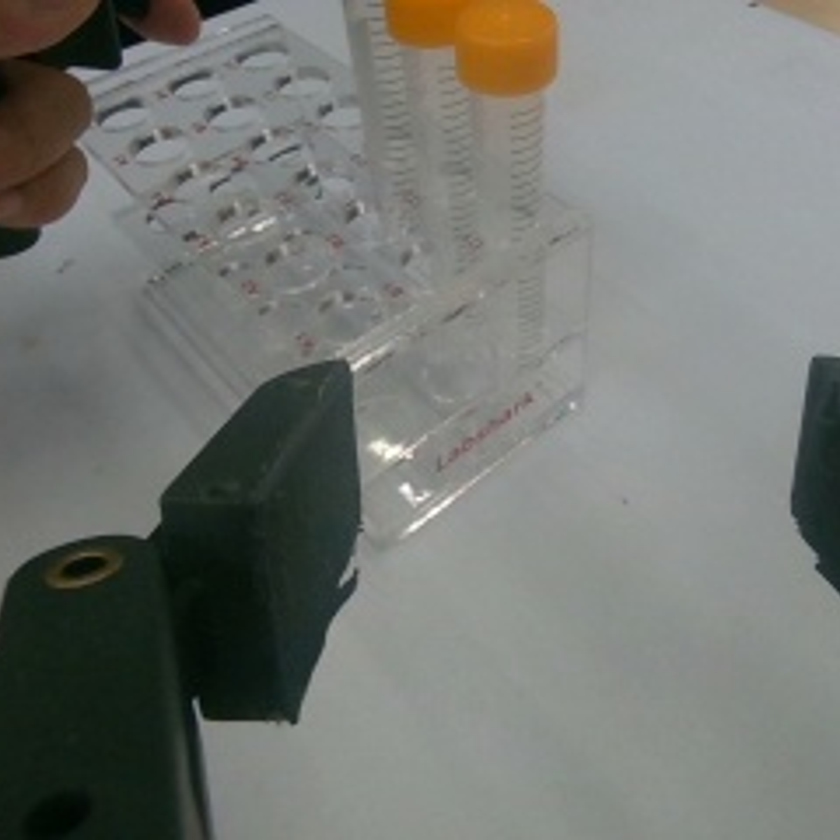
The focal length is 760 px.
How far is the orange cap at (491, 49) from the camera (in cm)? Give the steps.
True span ~ 1.9 cm
Edges: (456, 49), (554, 49)
Span in pixels = 554 - 456 = 98 px
Distance = focal length * true span / span in pixels = 760 * 1.9 / 98 = 14.7 cm
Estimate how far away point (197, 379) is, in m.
0.254
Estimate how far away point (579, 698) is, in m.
0.187
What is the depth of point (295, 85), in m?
0.235
